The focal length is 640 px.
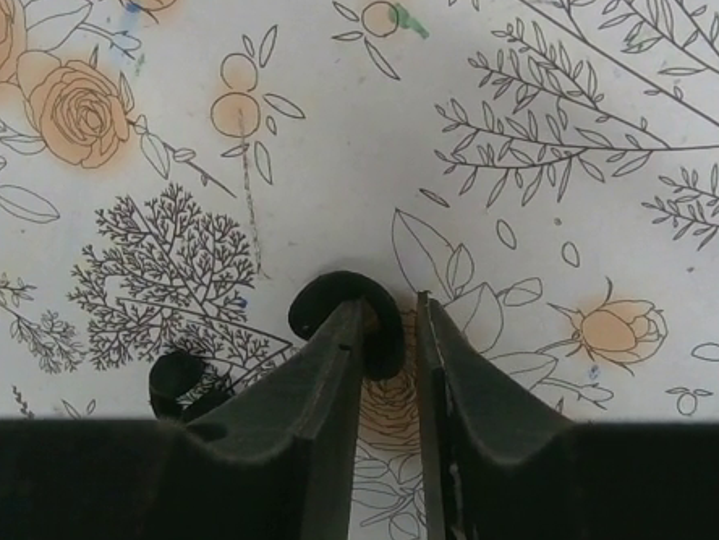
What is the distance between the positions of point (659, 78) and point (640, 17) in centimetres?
1.4

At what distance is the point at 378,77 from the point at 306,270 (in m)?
0.050

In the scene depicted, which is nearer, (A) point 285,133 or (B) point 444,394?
(B) point 444,394

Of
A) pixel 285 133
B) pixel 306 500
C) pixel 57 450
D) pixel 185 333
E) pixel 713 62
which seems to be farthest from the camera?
pixel 185 333

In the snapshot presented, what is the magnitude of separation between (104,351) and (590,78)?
14.5cm

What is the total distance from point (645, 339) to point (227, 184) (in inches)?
4.24

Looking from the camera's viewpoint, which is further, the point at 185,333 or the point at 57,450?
the point at 185,333

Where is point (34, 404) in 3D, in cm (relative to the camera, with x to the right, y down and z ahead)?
(-9.4, 3.9, 19.1)

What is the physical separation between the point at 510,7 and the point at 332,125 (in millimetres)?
48

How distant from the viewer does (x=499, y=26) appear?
136mm

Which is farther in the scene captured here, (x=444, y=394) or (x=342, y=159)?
(x=342, y=159)

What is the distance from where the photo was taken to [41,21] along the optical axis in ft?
0.526

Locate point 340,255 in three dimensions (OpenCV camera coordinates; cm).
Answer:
(-0.4, -0.4, 15.8)

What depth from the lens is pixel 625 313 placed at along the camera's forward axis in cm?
14.6

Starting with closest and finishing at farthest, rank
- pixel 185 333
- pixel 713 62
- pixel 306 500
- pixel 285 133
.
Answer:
1. pixel 306 500
2. pixel 713 62
3. pixel 285 133
4. pixel 185 333

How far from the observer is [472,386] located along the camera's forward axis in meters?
0.093

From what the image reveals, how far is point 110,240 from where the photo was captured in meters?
0.172

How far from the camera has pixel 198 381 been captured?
0.173m

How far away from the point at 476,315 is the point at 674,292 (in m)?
0.046

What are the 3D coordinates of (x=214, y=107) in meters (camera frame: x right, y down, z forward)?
(-0.035, -0.040, 0.156)

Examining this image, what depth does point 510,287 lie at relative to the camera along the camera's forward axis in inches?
5.92

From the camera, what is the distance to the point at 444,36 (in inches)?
5.48

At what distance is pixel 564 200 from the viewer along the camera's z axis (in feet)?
0.467
